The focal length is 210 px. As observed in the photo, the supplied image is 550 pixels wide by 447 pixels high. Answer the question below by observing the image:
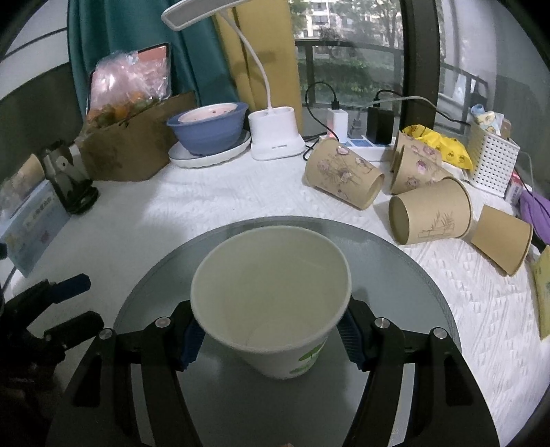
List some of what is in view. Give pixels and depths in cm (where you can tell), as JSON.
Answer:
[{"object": "white basket", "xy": [492, 158]}, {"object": "white paper cup", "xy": [272, 299], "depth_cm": 11.3}, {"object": "cardboard box", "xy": [138, 138], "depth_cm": 30.7}, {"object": "plate", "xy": [211, 159], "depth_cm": 35.4}, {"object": "round grey tray", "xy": [406, 275], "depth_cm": 16.7}]

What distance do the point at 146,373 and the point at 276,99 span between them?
0.435 meters

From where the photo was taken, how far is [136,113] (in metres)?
0.293

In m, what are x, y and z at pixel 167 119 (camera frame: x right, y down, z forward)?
(-0.224, -0.222, 0.368)

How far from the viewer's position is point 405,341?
0.207ft

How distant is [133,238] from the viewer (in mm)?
241

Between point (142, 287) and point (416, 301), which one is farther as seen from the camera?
point (142, 287)

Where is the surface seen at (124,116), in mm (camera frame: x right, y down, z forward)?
(-302, -219, 309)

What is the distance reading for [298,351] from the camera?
0.224 ft

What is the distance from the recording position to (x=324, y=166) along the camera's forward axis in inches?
9.48

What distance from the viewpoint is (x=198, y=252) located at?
0.703ft

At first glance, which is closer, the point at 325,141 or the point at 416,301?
the point at 416,301

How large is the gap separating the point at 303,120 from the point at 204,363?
441 mm

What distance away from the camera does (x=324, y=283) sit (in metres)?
0.097

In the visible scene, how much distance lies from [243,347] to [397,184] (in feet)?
0.838

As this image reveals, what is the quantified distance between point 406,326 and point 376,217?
13.9 cm

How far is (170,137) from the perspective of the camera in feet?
1.294

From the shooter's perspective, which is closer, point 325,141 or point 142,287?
point 142,287
